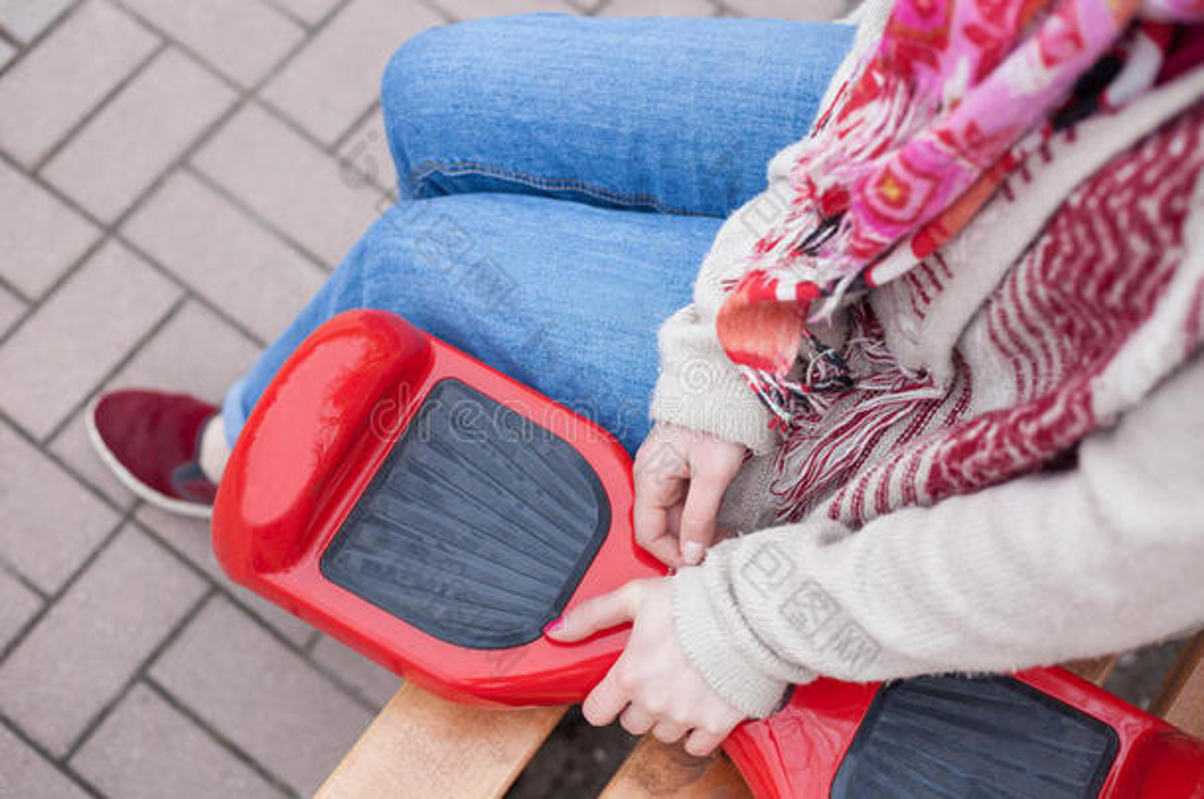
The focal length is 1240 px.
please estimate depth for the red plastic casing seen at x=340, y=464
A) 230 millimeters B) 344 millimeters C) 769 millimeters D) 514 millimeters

C

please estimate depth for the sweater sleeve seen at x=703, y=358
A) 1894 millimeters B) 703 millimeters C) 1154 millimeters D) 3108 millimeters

B

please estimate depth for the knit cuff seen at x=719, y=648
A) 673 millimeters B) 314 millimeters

A

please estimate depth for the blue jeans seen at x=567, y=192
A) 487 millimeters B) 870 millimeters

B

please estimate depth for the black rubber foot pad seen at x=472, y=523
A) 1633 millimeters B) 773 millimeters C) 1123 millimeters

B

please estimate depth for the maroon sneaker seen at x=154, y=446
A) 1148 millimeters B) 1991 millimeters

A

